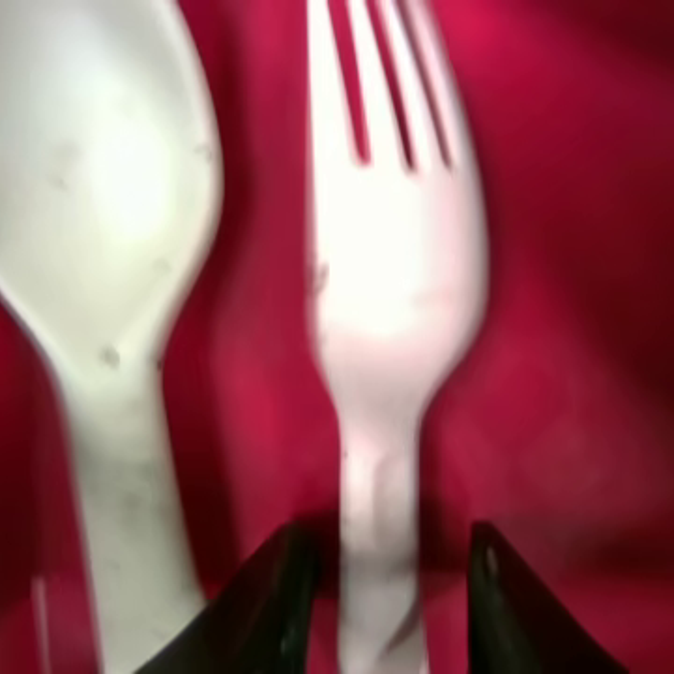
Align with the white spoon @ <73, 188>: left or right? Left.
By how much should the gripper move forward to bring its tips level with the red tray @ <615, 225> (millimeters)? 17 millimeters.
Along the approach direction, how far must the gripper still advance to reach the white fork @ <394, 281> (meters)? 0.01 meters.
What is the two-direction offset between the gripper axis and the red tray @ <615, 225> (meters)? Right 0.03 meters / up 0.05 meters.
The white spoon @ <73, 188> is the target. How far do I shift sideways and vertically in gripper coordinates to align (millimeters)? Left 39 millimeters / up 55 millimeters.
